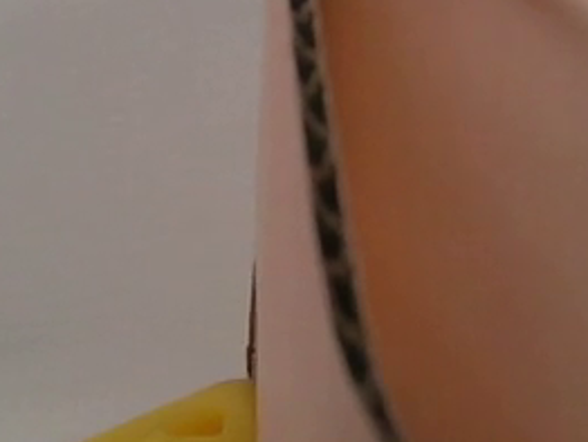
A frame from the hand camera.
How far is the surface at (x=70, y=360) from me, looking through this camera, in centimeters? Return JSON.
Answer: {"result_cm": 21.1}
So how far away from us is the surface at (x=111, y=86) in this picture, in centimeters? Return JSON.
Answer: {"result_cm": 23.2}
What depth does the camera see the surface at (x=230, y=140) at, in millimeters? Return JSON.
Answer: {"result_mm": 241}
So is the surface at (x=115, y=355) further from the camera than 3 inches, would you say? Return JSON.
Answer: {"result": true}
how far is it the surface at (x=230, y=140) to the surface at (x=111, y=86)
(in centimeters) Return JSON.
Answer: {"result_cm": 3.5}
